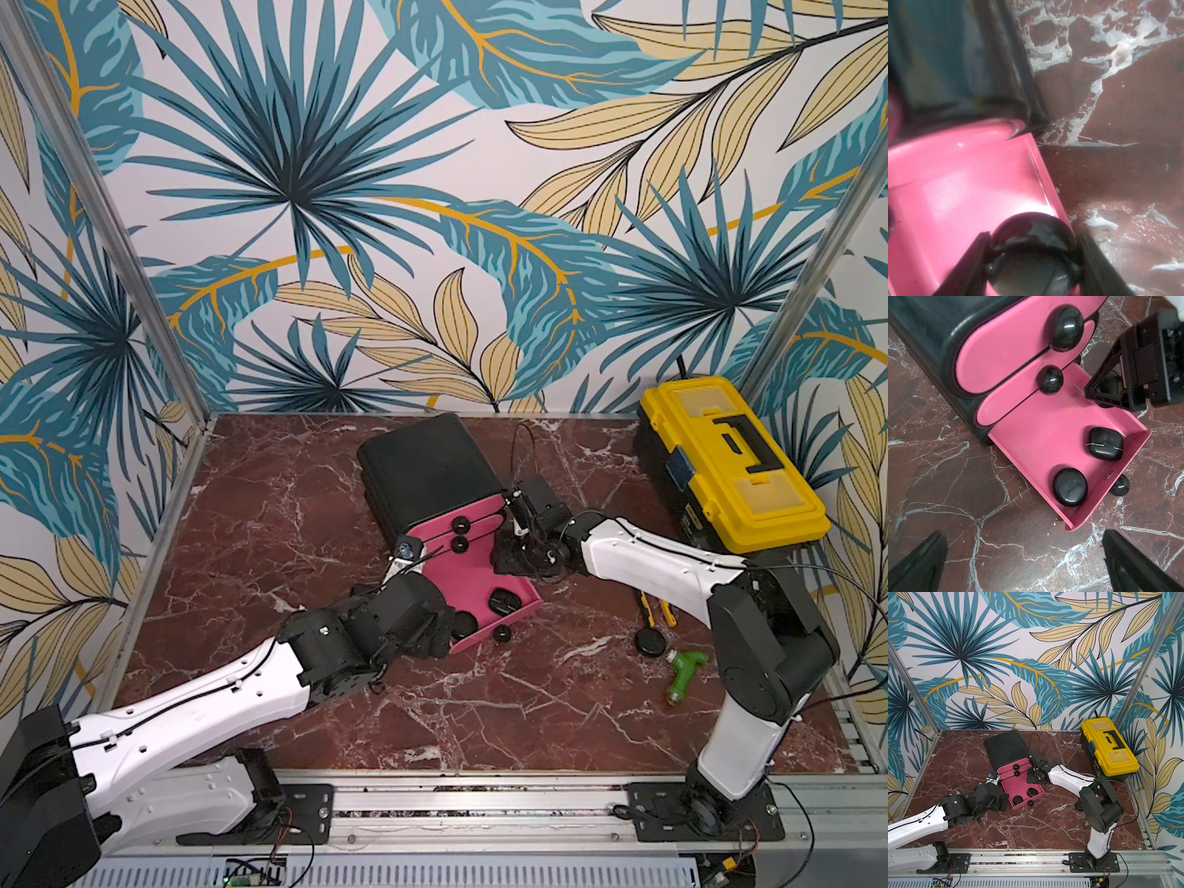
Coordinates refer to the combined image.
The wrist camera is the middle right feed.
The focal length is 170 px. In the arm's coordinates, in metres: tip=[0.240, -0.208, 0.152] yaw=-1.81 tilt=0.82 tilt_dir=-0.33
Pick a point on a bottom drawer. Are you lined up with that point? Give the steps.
Bottom drawer: at (1038, 430)
Spot straight below the gripper: (1015, 519)
Offset right in the picture ≈ 0.033 m
Offset up in the picture ≈ 0.118 m
Picture right, in the arm's axes = (cos(yaw), sin(yaw)) = (cos(-1.81), sin(-1.81)) = (-0.237, -0.972)
Picture up, in the arm's axes = (-sin(yaw), cos(yaw)) = (0.972, -0.237)
Move = offset right × picture right + offset up × picture up = 0.033 × (-0.237, -0.972) + 0.118 × (0.972, -0.237) = (0.107, -0.060) m
Target = tip + move = (0.240, -0.208) + (0.107, -0.060) = (0.347, -0.268) m
Length of the move = √(0.107² + (-0.060)²) = 0.123 m
Lined up (within 0.02 m)? 0.123 ≥ 0.02, so no
